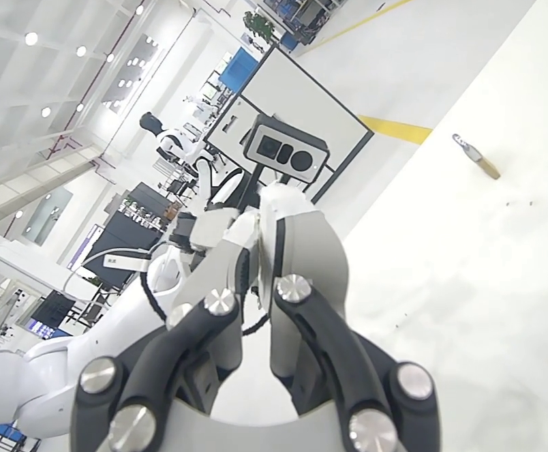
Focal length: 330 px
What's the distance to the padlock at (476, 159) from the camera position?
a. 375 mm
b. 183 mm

a

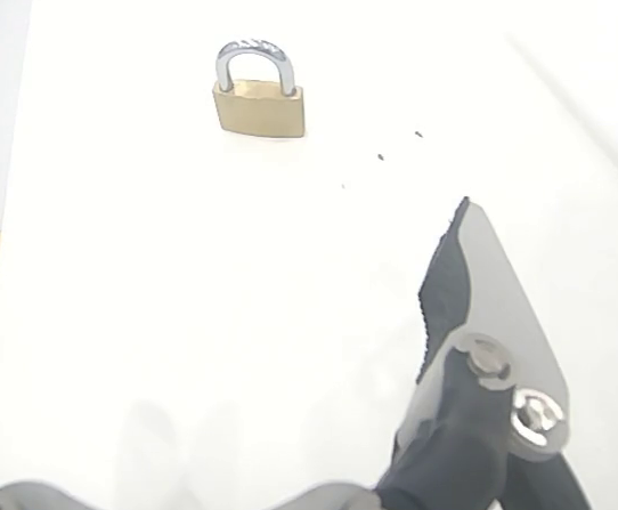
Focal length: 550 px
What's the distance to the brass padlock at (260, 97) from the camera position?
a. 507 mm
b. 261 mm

b

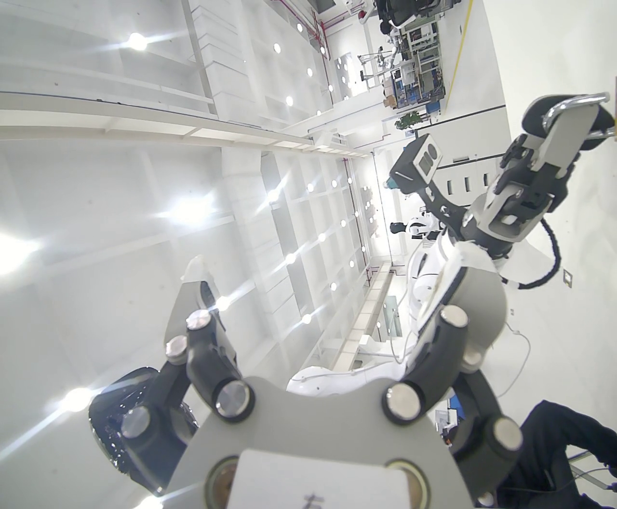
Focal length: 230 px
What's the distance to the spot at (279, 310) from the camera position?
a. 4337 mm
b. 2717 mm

a

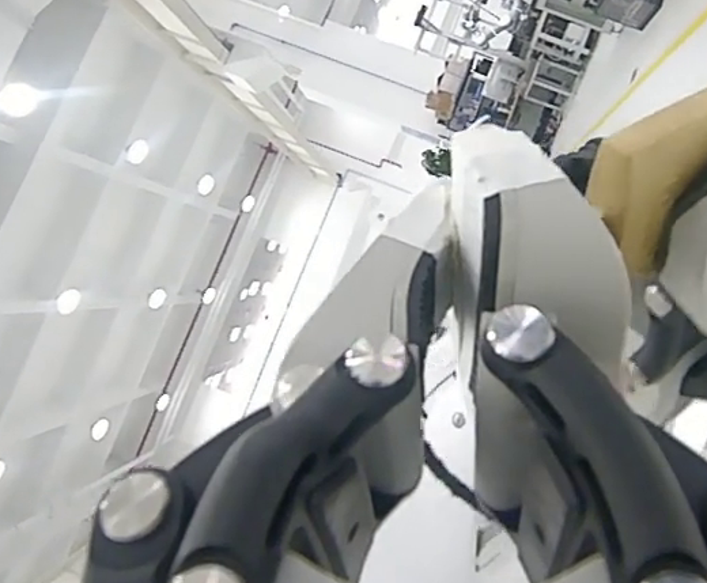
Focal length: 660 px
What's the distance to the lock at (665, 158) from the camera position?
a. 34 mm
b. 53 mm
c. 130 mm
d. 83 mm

c

